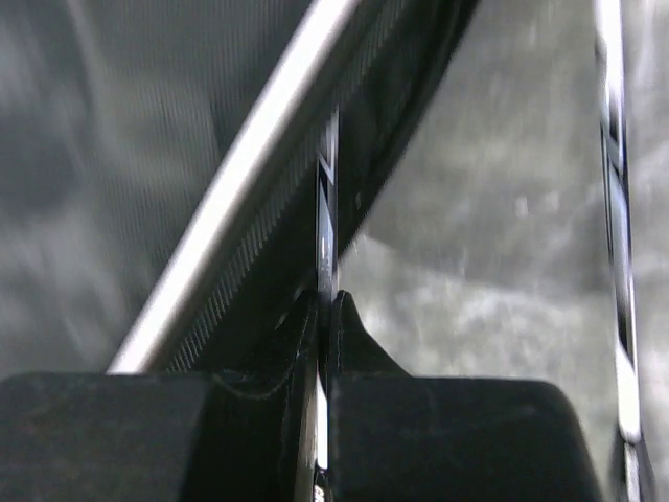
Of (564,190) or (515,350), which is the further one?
(515,350)

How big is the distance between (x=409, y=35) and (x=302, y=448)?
0.420ft

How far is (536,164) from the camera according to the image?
0.483ft

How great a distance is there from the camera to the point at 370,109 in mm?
146

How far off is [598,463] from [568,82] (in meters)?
0.168

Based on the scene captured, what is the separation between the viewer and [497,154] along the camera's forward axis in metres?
0.150

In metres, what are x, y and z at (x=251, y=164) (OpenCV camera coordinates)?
(-0.033, -0.031, 0.149)

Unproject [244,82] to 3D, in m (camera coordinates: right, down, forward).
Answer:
(-0.042, -0.071, 0.174)

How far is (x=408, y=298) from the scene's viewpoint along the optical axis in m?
0.184

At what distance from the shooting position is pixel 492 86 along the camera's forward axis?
142 mm

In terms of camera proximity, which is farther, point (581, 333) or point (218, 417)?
point (581, 333)

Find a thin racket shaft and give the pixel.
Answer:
(326,200)

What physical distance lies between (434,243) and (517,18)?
84mm

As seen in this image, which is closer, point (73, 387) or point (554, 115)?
point (73, 387)

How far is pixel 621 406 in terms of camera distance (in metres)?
0.163

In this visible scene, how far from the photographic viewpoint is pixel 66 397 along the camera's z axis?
0.032 meters

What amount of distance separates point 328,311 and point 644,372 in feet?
0.453

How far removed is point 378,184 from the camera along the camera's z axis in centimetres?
16.3
